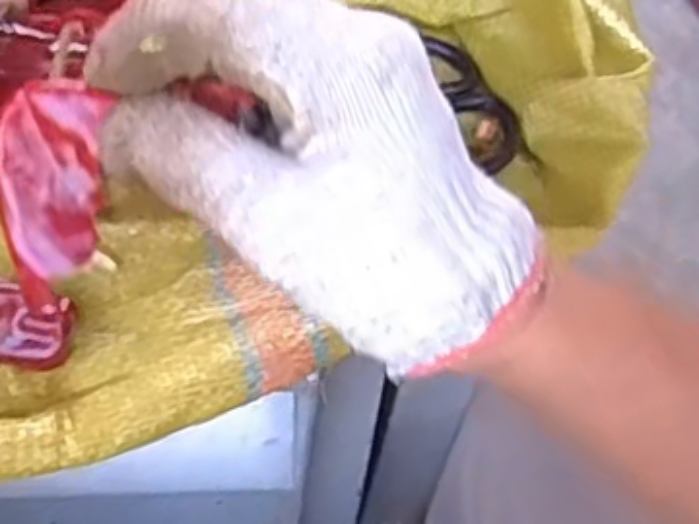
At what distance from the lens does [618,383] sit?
0.31 m

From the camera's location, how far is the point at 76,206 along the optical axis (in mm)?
274

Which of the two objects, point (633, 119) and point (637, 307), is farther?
point (633, 119)

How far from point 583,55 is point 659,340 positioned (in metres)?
0.21

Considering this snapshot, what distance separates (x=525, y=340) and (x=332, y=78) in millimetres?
89

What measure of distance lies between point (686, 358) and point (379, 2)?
243mm

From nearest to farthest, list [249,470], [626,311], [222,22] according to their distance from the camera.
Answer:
[222,22], [626,311], [249,470]

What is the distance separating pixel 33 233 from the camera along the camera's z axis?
0.27 meters

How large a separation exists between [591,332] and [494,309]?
0.114ft

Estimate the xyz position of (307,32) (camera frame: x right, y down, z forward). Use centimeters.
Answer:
(-1.0, -5.4, 25.6)

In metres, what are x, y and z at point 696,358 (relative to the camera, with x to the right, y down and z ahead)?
(0.096, 0.027, 0.318)

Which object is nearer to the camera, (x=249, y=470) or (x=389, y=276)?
(x=389, y=276)

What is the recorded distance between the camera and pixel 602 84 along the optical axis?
47.5 centimetres

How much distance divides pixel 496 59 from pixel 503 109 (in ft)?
0.09

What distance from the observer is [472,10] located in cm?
51.5

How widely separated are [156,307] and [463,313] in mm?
145

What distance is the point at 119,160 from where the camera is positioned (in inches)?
10.72

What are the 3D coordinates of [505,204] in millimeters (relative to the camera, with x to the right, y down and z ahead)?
(41, -15, 292)

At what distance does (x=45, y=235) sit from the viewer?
273 millimetres

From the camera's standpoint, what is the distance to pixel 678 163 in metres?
1.38

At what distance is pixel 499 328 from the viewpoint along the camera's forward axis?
0.953 feet

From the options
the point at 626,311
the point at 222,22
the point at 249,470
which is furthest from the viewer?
the point at 249,470

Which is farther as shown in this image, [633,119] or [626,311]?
[633,119]
